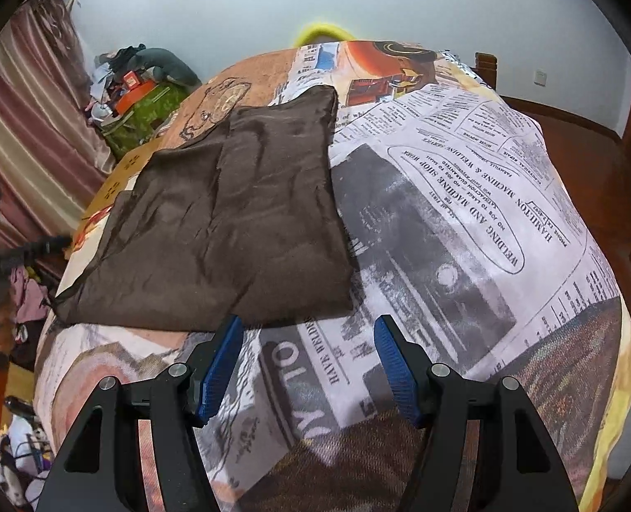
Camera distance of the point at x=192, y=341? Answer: 0.143 meters
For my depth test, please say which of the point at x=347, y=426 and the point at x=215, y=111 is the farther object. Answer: the point at x=215, y=111
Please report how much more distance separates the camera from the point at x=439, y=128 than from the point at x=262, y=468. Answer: 0.086 meters
